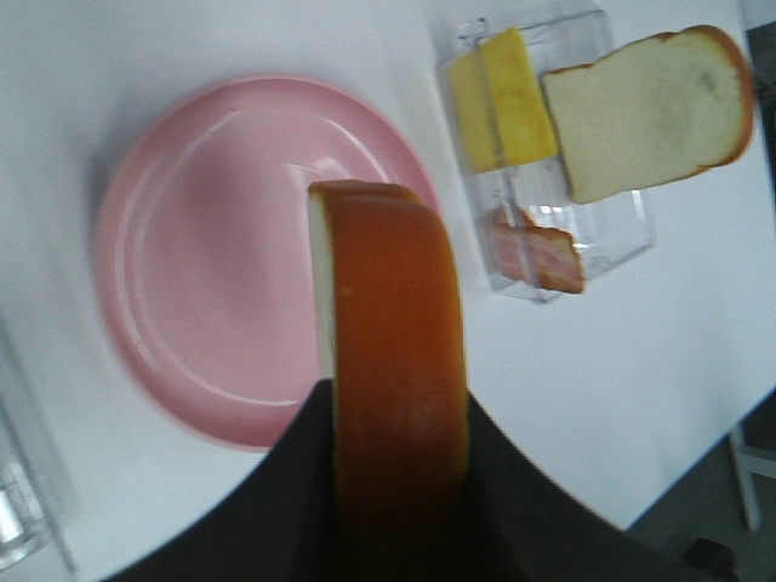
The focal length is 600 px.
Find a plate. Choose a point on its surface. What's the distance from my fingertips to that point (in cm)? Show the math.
Where the fingertips would meet: pixel (385, 421), depth ≈ 12.1 cm
Plate: pixel (207, 279), depth ≈ 33.6 cm
Forward = object depth − fingertip depth = 33.6 − 12.1 = 21.5 cm
Right of the fingertips ≈ -10.0 cm
Down from the fingertips ≈ -2.3 cm
Total distance = √(forward² + right² + down²) = √(21.5² + (-10.0)² + (-2.3)²) = 23.8 cm
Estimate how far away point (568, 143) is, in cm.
47.3
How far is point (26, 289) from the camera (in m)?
0.296
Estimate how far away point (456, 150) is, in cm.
43.2
